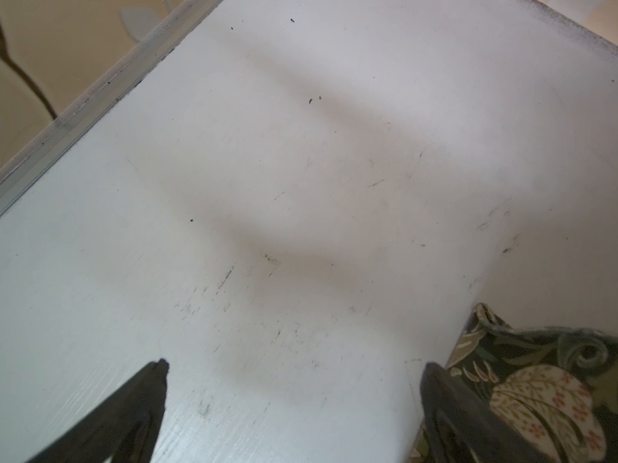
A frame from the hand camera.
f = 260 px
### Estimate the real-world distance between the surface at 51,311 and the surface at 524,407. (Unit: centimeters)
27.9 centimeters.

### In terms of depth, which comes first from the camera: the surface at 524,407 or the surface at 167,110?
The surface at 524,407.

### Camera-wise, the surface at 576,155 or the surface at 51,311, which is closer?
The surface at 51,311.

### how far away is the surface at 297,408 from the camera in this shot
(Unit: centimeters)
16.2 centimeters.

